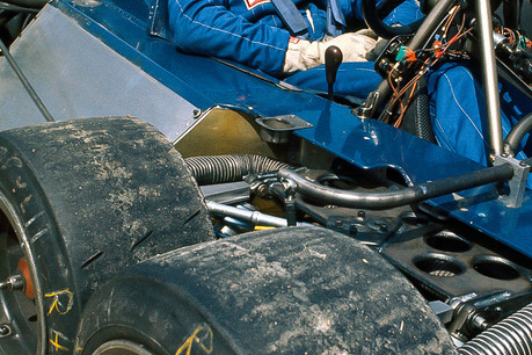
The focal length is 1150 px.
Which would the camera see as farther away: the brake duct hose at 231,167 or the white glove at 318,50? the white glove
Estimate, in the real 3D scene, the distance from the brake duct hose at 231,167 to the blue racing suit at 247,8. roughly 0.63 metres
